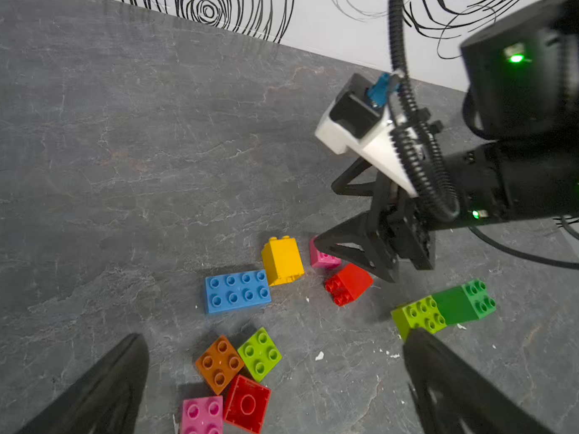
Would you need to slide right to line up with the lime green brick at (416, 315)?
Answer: yep
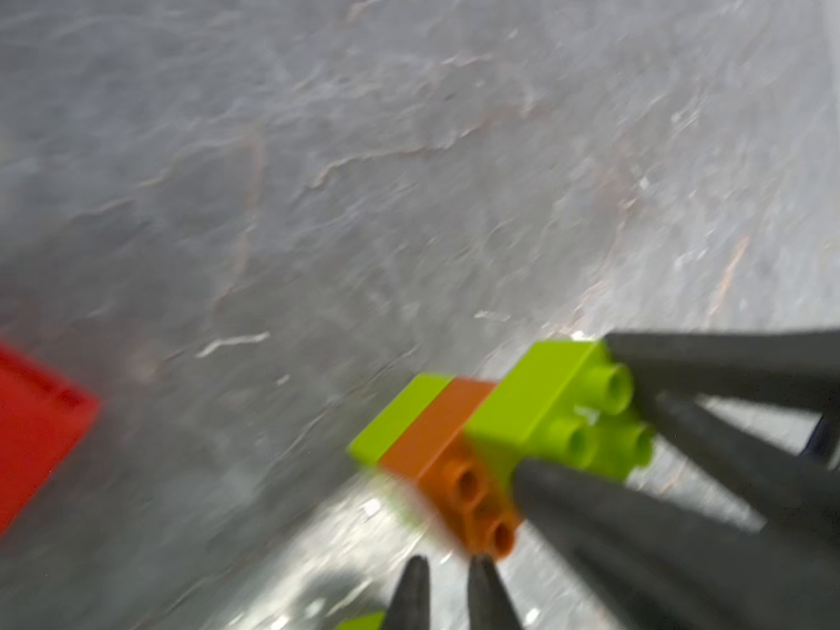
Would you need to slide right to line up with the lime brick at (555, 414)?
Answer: yep
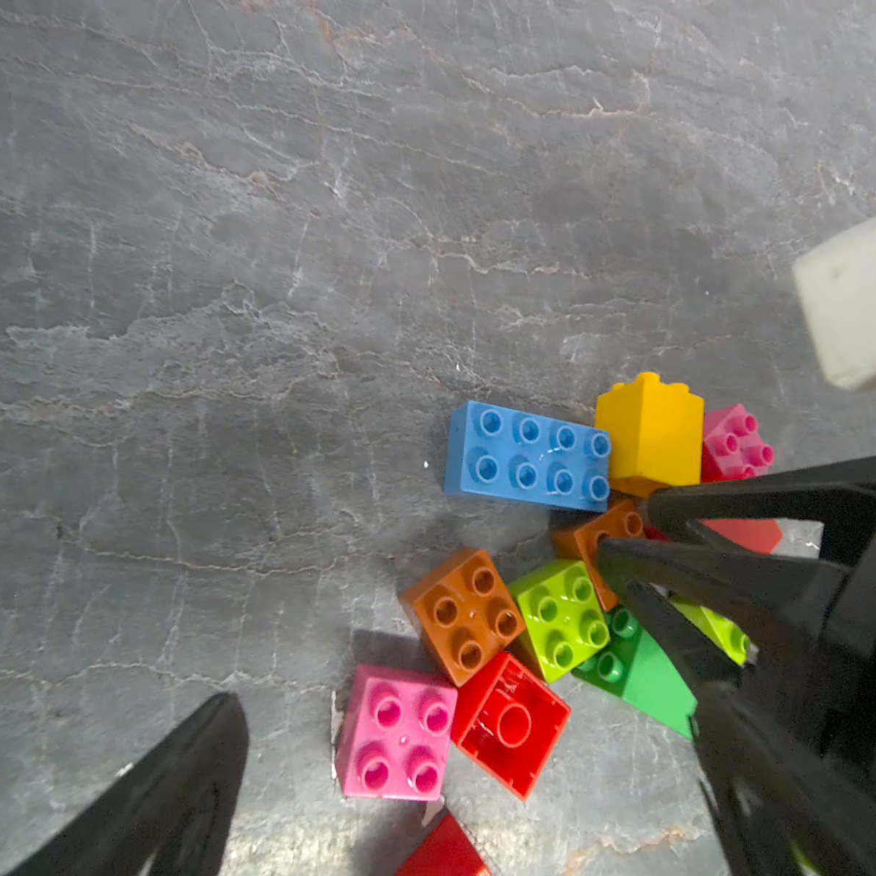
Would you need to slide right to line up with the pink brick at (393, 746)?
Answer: nope
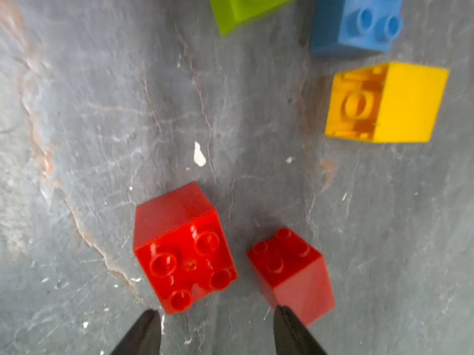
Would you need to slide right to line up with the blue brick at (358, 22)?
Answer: yep
